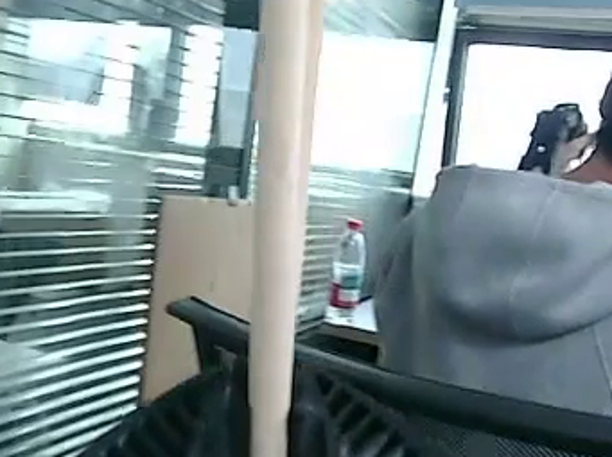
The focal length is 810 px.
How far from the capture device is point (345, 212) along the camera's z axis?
1854 millimetres

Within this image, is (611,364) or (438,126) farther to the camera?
(438,126)

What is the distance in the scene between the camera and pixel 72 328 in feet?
3.612

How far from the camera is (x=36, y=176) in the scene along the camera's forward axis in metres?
1.027

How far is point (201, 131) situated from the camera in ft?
4.334

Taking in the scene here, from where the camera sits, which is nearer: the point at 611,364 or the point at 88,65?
the point at 611,364

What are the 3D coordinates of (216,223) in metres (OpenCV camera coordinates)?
(-0.139, -0.008, 1.255)

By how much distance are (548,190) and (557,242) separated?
0.065 meters

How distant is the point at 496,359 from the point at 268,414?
0.825 meters

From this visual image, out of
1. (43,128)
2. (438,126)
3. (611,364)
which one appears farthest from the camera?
(438,126)

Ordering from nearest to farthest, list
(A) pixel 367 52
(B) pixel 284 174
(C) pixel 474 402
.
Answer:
(B) pixel 284 174 < (C) pixel 474 402 < (A) pixel 367 52

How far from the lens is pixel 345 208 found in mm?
1851

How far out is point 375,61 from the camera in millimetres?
1887

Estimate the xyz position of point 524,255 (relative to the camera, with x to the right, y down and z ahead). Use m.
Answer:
(0.245, 0.030, 0.904)

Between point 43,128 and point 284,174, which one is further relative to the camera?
point 43,128

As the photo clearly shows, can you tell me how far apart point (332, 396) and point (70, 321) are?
103.4 cm

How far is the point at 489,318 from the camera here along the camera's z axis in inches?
35.88

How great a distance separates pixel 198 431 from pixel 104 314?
1.084 meters

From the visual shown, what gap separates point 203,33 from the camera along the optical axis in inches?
51.20

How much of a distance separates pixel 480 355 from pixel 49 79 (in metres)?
0.629

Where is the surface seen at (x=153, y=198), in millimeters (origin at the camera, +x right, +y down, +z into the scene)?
(-231, -46, 1231)

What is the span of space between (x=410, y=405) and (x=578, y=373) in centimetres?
32.4

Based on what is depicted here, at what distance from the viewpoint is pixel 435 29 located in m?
2.189
